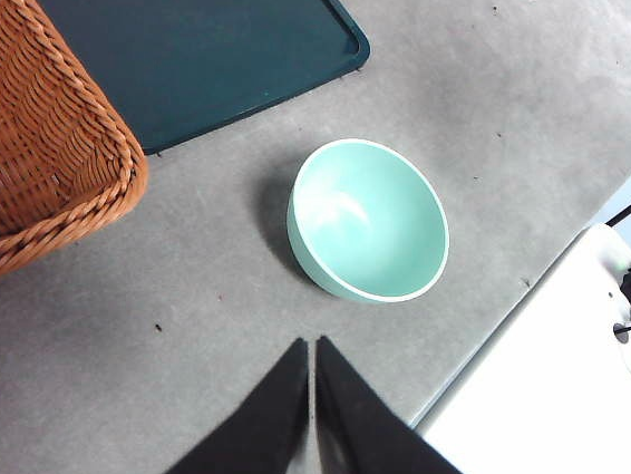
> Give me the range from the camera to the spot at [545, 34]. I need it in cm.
roughly 64.1 cm
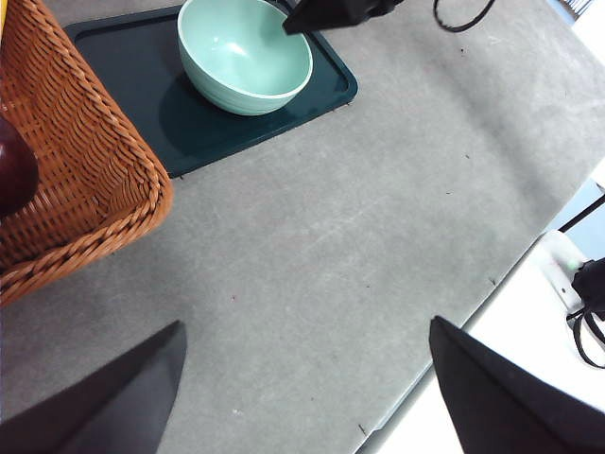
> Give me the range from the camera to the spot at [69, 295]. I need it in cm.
roughly 29.0 cm
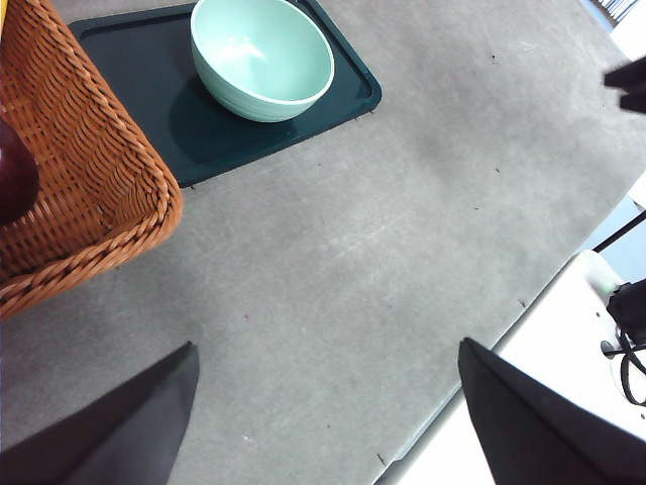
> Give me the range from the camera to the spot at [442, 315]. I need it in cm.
roughly 41.0 cm
